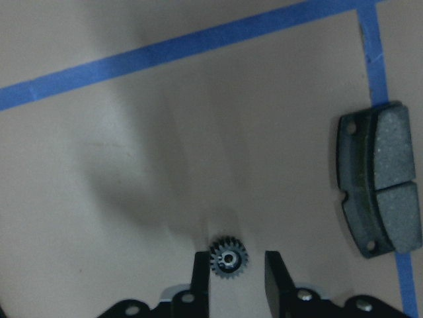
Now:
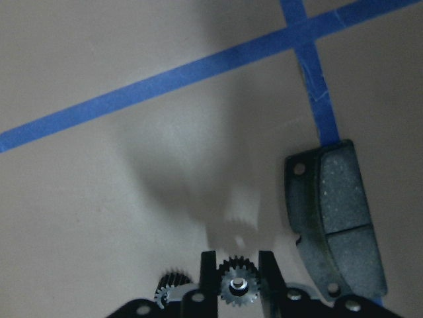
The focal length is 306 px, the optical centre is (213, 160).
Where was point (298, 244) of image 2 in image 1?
[344, 203]
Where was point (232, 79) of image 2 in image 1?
[296, 35]
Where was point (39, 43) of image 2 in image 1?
out of view
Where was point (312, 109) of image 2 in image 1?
[368, 70]
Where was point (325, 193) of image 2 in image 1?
[379, 150]
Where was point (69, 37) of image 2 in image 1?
out of view
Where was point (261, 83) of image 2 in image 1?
[323, 41]
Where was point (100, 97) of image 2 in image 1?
[160, 45]
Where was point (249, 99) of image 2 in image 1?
[311, 57]
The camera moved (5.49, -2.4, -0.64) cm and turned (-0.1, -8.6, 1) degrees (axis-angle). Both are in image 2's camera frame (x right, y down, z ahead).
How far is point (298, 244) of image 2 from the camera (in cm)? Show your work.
In image 1: (344, 203)
Lens distortion: small
With the camera's turn undone = (344, 203) rotated by (0.1, 8.6, -1) degrees = (403, 203)
Disparity in x = 403 - 298 = 105 px
Pixels from centre = 403 - 213 = 190 px
Depth = (focal length · move right - pixels from centre · move ahead) / disparity = (306 · 5.49 - 190 · (-0.64)) / 105 = (1679.94 - (-121.6)) / 105 = 1801.54 / 105 = 17.2 cm
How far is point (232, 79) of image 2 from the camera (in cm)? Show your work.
In image 1: (296, 35)
Lens distortion: small
With the camera's turn undone = (296, 35) rotated by (0.1, 8.6, -1) degrees = (346, 26)
Disparity in x = 346 - 232 = 114 px
Pixels from centre = 346 - 213 = 133 px
Depth = (focal length · move right - pixels from centre · move ahead) / disparity = (306 · 5.49 - 133 · (-0.64)) / 114 = (1679.94 - (-85.12)) / 114 = 1765.06 / 114 = 15.5 cm
